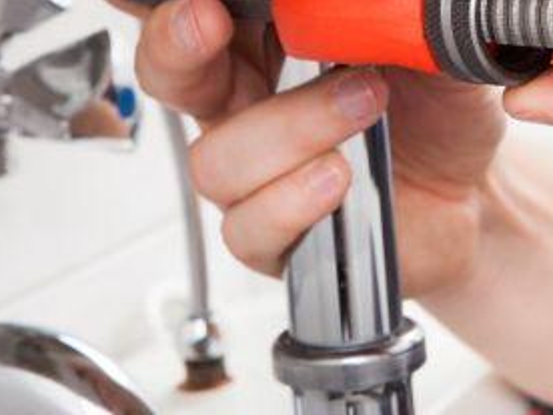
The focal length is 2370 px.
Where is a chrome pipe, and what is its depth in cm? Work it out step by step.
Location: (199, 277)
Edges: (177, 113), (207, 389)
Apparent span = sqrt((207 - 177)^2 + (389 - 113)^2) = 278 px
Physical span: about 12.5 cm
Depth = focal length * physical span / apparent span = 2370 * 12.5 / 278 = 106.6 cm
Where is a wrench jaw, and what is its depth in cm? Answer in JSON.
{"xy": [389, 3], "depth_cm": 67.2}
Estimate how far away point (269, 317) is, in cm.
121.0
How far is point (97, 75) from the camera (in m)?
0.877
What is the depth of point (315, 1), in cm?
68.9
